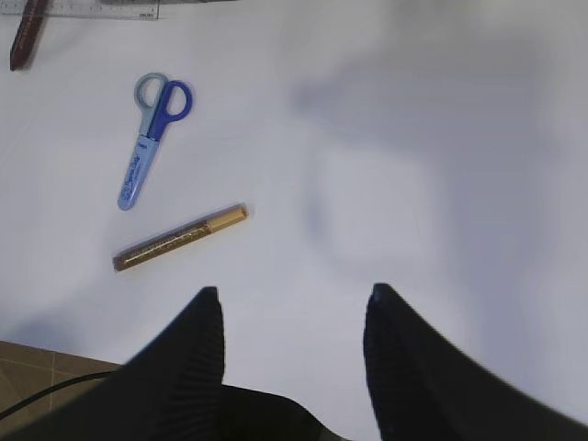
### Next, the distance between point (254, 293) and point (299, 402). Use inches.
3.8

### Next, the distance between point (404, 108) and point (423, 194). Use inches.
2.7

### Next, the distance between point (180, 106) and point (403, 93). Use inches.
7.5

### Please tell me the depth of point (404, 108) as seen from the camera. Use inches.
13.8

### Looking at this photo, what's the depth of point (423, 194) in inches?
13.7

